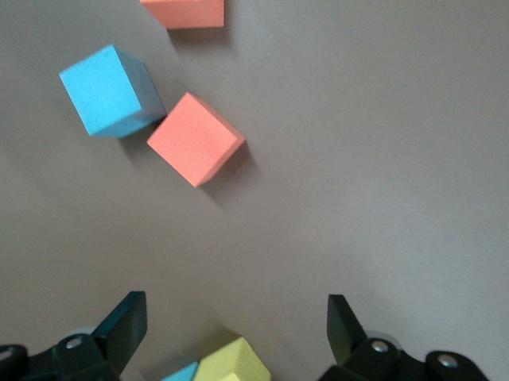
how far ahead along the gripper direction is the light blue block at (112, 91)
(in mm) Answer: Still 125 mm.
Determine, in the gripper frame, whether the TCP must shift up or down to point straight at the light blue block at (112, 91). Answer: Go up.
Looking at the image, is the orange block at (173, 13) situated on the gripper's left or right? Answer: Pretty sure it's left.
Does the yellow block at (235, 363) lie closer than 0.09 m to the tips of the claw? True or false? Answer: False
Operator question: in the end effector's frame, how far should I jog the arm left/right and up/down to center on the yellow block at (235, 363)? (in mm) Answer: You'd move 12 mm to the left and 129 mm down.
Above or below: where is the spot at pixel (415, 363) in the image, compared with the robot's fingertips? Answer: In the image, the spot at pixel (415, 363) is below the robot's fingertips.
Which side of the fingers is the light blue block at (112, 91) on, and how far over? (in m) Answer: Should be 0.120 m to the left.
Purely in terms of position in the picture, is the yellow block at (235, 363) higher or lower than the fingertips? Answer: The yellow block at (235, 363) is lower in the picture.
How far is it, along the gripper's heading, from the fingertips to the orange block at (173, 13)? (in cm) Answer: Approximately 13.9 cm.
